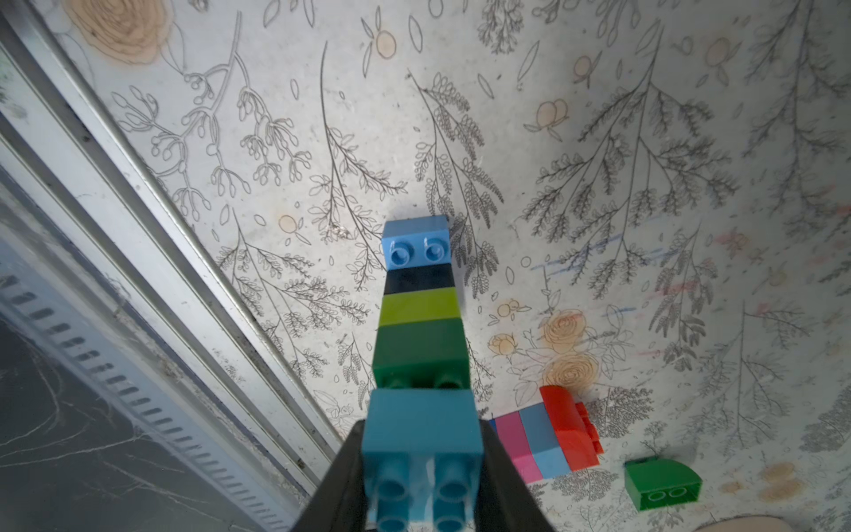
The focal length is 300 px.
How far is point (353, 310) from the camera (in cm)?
18.0
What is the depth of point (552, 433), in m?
0.20
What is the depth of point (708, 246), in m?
0.16
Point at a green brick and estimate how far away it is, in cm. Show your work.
Position in the image: (421, 351)
Opposite edges: (373, 358), (467, 353)
Span in the image = sqrt((467 - 373)^2 + (358 - 353)^2) = 94 px
Physical span: about 3.1 cm
Distance from the camera = focal length * physical span / span in the image = 300 * 3.1 / 94 = 9.9 cm
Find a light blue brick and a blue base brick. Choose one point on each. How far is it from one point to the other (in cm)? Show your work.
Light blue brick: pixel (415, 240), depth: about 13.8 cm
Blue base brick: pixel (421, 447), depth: about 7.3 cm
Difference in the image plane: about 5.2 cm
Depth difference = 13.8 - 7.3 = 6.5 cm
Distance = sqrt(difference in the image plane^2 + depth difference^2) = sqrt(5.2^2 + 6.5^2) = 8.3 cm
